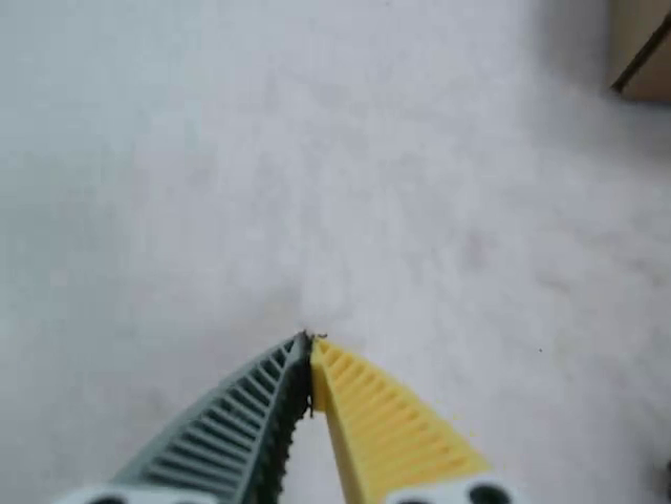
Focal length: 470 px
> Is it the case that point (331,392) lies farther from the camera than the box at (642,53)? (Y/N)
N.
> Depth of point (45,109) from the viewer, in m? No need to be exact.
0.20m.
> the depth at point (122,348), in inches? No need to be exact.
6in.
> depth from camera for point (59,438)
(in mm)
155mm.
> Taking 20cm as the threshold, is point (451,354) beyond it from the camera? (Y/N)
N.
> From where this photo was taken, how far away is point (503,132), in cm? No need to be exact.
18cm.
